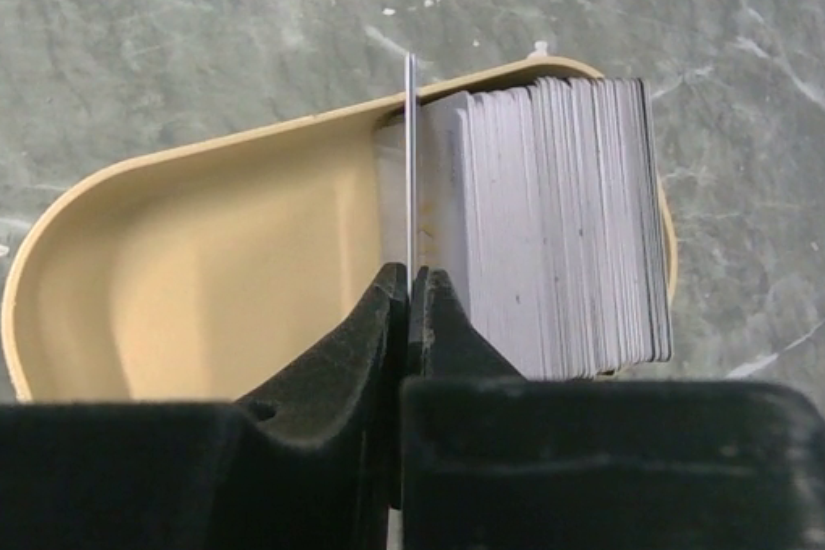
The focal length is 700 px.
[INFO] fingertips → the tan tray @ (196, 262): 88 mm.
